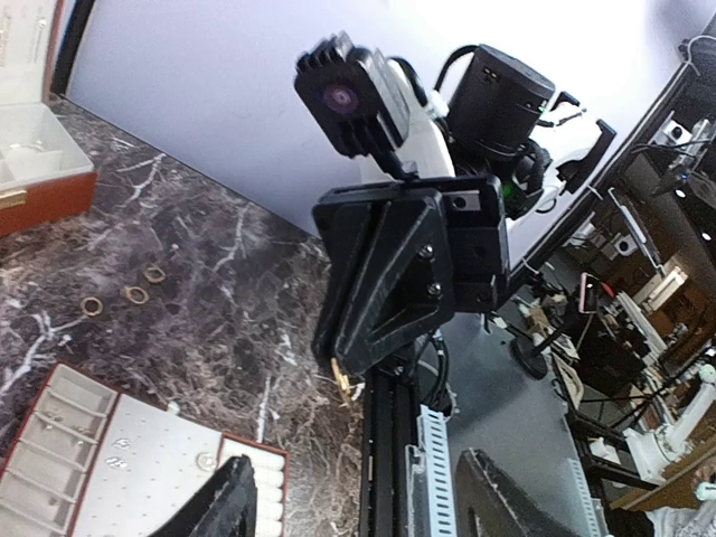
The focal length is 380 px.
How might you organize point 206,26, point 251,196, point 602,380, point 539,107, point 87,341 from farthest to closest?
point 602,380, point 251,196, point 206,26, point 87,341, point 539,107

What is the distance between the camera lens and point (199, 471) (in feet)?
0.818

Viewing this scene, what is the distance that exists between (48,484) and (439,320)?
0.274 metres

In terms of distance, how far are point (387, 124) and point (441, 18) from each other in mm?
506

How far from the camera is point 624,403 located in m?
2.989

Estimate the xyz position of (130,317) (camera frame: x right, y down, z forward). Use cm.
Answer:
(-21.6, 4.6, 33.6)

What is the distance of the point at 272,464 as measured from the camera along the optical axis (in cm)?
29.1

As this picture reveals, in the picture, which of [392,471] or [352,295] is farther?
[392,471]

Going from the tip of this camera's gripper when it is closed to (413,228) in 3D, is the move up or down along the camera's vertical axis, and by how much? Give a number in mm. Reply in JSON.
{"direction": "up", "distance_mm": 71}

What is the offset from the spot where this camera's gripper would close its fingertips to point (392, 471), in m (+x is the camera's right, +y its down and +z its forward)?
(0.045, 0.166, 0.287)

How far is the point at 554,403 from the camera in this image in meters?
0.698

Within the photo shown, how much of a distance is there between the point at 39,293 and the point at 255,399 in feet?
0.787

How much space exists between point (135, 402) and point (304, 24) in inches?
22.55

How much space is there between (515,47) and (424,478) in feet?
2.106

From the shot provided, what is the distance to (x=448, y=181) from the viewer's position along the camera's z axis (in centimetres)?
18.1

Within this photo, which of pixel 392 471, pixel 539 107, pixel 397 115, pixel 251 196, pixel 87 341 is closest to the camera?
pixel 397 115

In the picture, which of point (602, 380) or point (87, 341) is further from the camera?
point (602, 380)

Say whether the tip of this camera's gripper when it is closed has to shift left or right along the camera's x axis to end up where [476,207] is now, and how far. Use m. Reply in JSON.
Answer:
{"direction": "right", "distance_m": 0.059}

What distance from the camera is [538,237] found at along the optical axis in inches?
27.72

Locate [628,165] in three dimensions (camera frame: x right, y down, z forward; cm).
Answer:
(52.4, -19.7, 57.1)

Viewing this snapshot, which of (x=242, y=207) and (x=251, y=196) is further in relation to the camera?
(x=251, y=196)

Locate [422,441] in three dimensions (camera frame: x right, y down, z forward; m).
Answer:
(0.089, 0.208, 0.430)

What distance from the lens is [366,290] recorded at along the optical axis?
15.2 centimetres

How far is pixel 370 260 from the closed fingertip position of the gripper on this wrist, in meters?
0.089

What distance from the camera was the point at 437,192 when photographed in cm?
17.2

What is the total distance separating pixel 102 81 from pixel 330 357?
0.750 m

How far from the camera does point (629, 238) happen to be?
70.3 centimetres
